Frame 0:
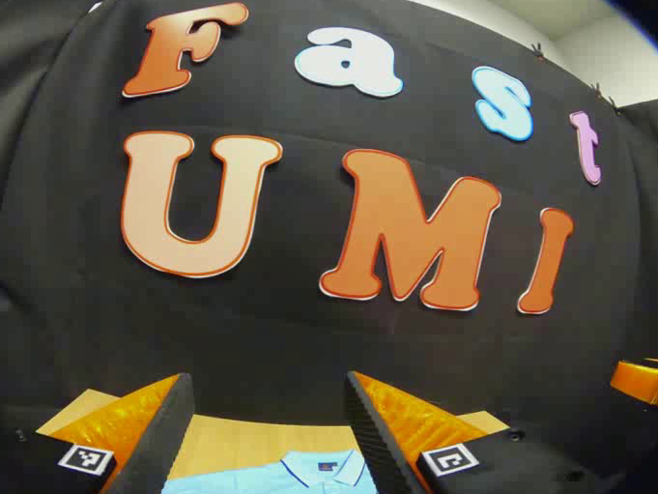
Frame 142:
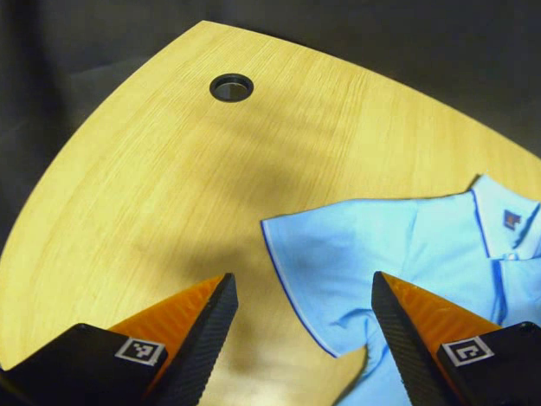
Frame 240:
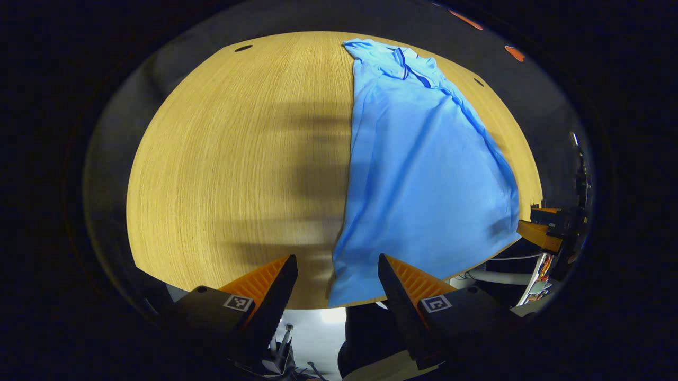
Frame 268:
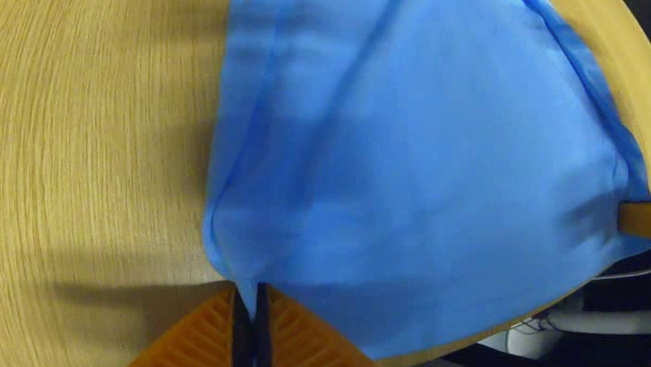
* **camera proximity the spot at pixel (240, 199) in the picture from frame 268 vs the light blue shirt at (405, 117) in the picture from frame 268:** the spot at pixel (240, 199) in the picture from frame 268
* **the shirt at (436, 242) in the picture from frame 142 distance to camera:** 25 cm
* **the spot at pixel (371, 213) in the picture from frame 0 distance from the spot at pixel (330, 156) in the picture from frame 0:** 15 cm
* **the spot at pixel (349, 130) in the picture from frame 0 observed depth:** 60 cm
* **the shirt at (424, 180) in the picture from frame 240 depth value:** 21 cm
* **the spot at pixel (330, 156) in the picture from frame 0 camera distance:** 59 cm
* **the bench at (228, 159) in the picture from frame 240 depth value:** 18 cm
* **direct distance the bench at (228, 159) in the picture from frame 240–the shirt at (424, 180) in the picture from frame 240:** 26 cm
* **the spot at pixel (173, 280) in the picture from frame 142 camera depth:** 23 cm
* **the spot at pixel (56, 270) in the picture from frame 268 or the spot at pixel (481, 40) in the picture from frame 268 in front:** the spot at pixel (56, 270) in the picture from frame 268
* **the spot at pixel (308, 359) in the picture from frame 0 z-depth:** 59 cm
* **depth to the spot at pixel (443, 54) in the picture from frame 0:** 67 cm
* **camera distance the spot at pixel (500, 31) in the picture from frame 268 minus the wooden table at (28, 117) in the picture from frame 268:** 11 cm
